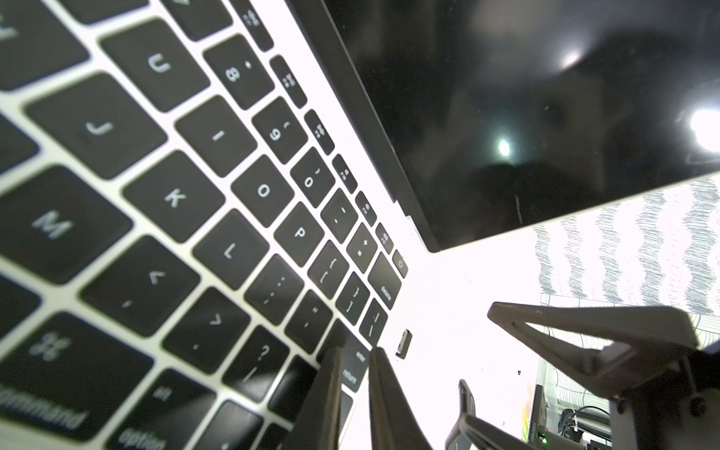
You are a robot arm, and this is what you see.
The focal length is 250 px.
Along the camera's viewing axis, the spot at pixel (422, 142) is 5 in out.
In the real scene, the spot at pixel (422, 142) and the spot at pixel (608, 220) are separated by 25 in, point to point.
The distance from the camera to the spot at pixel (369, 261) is 5 in.
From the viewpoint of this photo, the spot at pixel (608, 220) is 20 in away.
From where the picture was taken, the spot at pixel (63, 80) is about 2 in away.
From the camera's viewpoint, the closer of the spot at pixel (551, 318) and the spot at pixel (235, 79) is the spot at pixel (235, 79).
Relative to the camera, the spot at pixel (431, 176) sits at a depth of 5 in.
